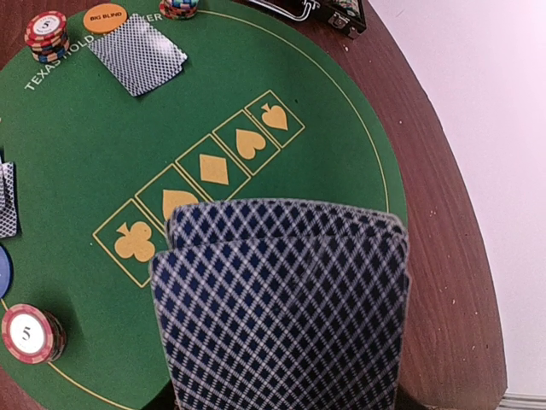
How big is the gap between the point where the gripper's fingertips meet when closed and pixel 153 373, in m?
0.148

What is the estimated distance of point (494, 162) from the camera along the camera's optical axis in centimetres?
39.9

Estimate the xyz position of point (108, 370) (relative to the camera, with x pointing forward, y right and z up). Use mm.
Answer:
(164, -124, -123)

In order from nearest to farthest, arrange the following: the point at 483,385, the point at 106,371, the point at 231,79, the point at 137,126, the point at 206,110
1. the point at 106,371
2. the point at 137,126
3. the point at 206,110
4. the point at 231,79
5. the point at 483,385

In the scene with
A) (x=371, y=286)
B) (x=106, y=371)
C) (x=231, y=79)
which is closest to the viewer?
(x=371, y=286)

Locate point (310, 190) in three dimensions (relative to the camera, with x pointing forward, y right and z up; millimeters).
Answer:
(283, 32, 11)

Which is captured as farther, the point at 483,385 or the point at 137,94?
the point at 483,385

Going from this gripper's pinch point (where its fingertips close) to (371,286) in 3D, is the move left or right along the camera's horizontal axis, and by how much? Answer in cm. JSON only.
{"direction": "right", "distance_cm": 1.8}

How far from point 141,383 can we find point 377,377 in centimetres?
19.5

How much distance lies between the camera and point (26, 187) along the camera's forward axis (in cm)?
16.8

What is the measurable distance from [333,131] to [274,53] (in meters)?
0.118

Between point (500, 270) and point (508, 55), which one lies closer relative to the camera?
point (508, 55)

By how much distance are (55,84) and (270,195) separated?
0.228 m

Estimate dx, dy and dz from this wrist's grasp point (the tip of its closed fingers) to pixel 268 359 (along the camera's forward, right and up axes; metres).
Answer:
(-0.035, -0.004, 0.021)

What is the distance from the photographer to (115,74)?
0.706 ft

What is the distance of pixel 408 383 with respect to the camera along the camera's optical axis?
28.2 cm

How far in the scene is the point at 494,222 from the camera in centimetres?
42.1

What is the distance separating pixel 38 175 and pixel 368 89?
1.331ft

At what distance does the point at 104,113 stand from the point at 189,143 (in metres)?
0.083

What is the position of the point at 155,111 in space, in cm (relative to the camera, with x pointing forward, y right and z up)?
(23.3, -10.7, 8.1)

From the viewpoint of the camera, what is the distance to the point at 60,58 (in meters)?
0.199

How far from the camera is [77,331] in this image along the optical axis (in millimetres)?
162

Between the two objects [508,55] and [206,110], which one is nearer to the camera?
[206,110]

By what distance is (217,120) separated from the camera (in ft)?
0.846

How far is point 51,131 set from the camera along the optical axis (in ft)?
0.609

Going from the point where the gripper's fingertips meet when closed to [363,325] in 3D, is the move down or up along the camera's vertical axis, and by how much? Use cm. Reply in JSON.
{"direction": "up", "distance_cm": 2.9}

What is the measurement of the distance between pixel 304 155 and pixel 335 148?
4.6 centimetres
